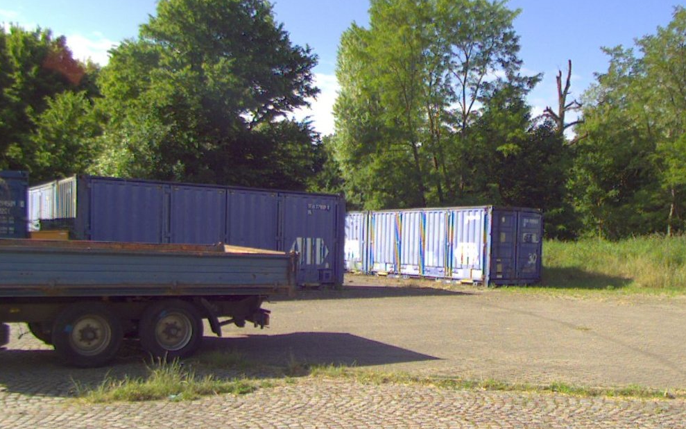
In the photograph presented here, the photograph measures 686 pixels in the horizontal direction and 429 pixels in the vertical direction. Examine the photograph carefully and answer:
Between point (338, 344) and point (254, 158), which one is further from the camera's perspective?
point (254, 158)

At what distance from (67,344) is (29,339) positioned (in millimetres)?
1952

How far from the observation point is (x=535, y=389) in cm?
697

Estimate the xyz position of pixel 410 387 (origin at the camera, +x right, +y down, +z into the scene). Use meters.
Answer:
(0.70, 1.72, 6.96)

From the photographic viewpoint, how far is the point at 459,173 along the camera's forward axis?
129ft

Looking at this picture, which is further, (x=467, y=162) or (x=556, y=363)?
(x=467, y=162)

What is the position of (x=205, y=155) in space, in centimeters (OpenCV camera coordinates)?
(-621, -256, 3184)

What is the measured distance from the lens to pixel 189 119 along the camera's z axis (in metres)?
30.7

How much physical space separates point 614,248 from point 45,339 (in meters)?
21.2

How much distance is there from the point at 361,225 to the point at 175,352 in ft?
67.0

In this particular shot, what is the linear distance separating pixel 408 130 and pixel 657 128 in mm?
17235

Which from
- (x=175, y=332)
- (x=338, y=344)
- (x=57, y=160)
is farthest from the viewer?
(x=57, y=160)

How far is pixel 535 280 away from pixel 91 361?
16919 millimetres

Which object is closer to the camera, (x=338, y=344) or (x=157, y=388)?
(x=157, y=388)

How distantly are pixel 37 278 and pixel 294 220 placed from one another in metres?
11.3

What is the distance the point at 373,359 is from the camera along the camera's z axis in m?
8.48

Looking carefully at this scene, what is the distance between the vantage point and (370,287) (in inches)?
701

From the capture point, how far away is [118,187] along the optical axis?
53.1 feet

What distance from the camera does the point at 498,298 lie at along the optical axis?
52.8 ft

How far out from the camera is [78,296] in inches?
346

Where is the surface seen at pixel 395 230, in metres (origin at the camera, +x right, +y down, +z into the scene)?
(2.06, 0.62, 26.65)

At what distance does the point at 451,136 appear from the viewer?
3819 cm

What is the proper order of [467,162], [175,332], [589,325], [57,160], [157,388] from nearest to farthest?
1. [157,388]
2. [175,332]
3. [589,325]
4. [57,160]
5. [467,162]
